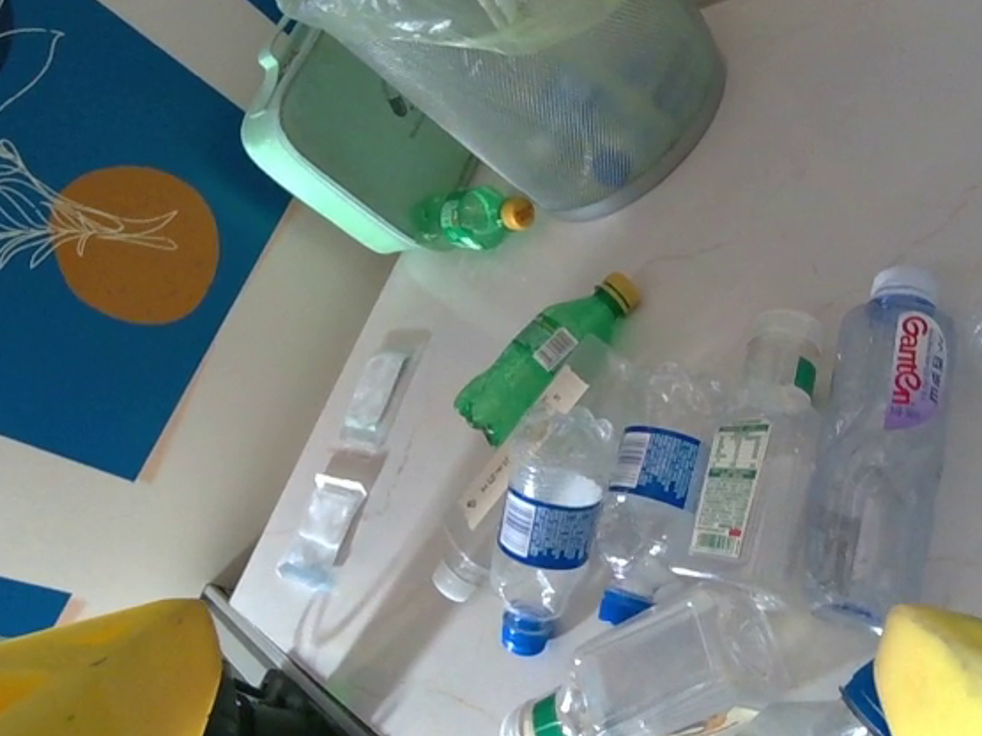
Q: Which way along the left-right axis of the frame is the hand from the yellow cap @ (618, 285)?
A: left
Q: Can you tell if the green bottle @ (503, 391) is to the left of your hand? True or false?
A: true
